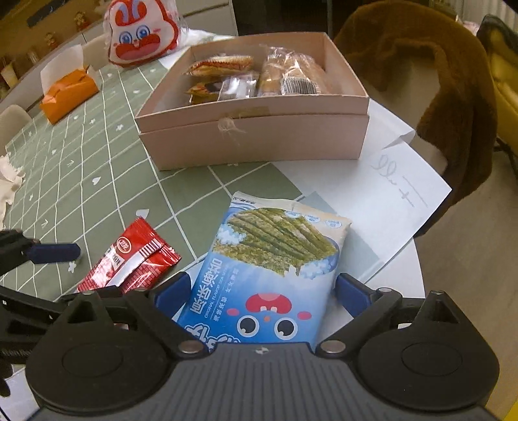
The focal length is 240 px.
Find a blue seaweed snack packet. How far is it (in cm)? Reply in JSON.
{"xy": [269, 269], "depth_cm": 14.8}
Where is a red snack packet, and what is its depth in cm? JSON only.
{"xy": [129, 262], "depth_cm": 17.1}
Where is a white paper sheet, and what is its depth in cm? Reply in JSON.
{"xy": [405, 194], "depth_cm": 18.6}
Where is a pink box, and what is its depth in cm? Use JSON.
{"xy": [259, 139], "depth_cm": 19.8}
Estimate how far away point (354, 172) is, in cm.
20.4
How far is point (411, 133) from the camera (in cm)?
23.2
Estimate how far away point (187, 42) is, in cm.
47.3
